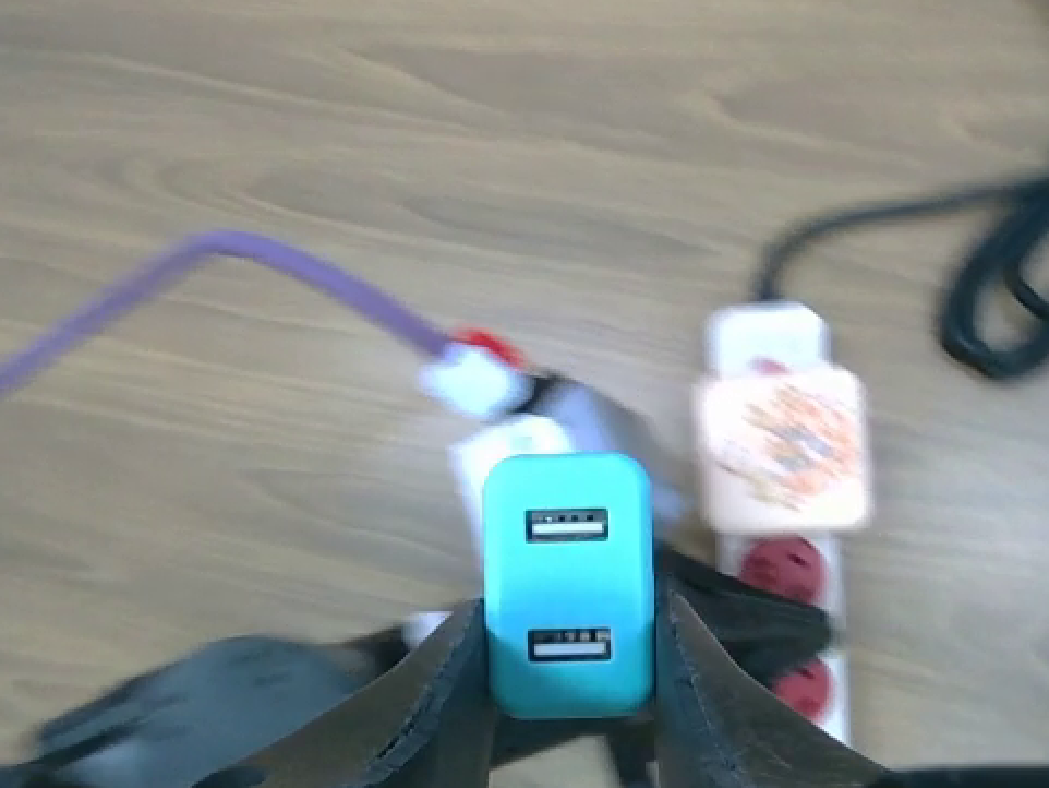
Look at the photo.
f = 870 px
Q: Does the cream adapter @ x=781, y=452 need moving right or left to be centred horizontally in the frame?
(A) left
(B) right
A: A
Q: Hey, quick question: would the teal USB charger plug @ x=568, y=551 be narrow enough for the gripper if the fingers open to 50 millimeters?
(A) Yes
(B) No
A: A
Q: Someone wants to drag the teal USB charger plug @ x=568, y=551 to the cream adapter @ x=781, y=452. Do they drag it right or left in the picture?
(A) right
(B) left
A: A
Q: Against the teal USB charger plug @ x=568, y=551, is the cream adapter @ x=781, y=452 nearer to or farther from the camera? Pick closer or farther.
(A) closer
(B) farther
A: B
